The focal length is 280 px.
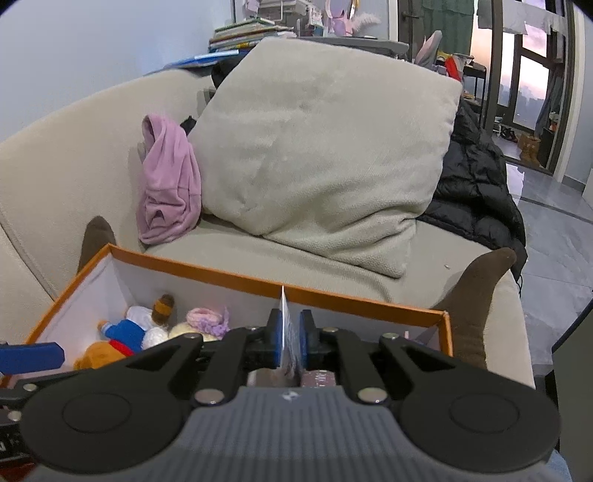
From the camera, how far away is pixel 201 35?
0.780 m

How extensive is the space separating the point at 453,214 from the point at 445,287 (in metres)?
0.152

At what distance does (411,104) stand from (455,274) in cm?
26.7

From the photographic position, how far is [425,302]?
1.012ft

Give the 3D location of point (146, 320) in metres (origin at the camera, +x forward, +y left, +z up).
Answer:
(0.225, 0.136, -0.065)

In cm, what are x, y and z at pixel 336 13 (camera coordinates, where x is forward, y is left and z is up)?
(133.0, -28.4, 157.5)

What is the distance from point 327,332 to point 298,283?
23.7cm

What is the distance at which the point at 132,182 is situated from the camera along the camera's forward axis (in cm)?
41.1

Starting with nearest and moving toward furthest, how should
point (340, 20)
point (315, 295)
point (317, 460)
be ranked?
point (317, 460) → point (315, 295) → point (340, 20)

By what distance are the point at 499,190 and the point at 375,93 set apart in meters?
0.281

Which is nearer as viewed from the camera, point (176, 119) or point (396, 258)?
point (396, 258)

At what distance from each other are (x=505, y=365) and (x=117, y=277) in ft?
1.492

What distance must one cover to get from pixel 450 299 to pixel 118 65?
92.3cm

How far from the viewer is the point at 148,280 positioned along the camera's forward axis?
22.5cm

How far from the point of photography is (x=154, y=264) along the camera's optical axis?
0.210 metres

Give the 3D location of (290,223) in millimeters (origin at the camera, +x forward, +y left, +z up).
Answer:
(375, 5, 36)

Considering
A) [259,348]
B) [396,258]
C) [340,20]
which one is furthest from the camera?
[340,20]

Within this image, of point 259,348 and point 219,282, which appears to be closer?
point 259,348

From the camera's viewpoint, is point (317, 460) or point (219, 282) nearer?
point (317, 460)

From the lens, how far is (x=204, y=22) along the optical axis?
766 millimetres

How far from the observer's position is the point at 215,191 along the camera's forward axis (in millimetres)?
398

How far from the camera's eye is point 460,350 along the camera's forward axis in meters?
0.215

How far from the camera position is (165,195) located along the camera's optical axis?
0.377 m
